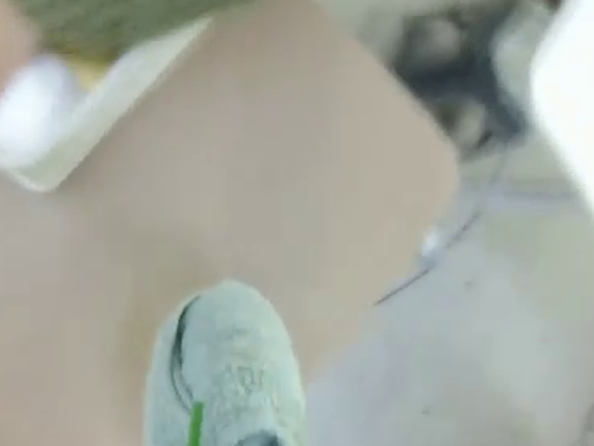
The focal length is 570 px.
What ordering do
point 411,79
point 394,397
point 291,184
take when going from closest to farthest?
point 291,184, point 411,79, point 394,397

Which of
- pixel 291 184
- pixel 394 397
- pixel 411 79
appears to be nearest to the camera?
pixel 291 184

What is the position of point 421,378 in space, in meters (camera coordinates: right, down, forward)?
(0.380, 0.459, 1.660)

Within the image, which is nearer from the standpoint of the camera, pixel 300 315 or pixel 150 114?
pixel 150 114

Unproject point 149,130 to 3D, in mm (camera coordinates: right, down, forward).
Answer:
(-128, -83, 488)

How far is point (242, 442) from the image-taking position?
0.379ft

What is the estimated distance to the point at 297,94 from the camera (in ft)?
1.757

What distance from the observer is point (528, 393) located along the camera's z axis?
183.7 centimetres

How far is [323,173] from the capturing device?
54.7 cm

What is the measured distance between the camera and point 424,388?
1.667m

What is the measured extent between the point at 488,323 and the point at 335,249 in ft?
4.435

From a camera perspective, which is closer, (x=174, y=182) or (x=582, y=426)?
(x=174, y=182)

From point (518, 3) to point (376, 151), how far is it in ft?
3.157

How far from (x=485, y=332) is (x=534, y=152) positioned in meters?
0.607

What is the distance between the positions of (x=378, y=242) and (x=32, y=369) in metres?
0.351

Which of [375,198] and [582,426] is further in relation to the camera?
[582,426]

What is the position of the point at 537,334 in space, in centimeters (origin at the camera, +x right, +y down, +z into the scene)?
(83.4, 36.1, 183.2)

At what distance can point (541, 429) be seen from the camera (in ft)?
6.172

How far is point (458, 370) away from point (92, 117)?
159.8 cm

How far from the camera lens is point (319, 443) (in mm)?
1548

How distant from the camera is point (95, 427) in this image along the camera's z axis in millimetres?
480

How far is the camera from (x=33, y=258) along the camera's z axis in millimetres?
457

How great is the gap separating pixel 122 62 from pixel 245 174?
0.671ft
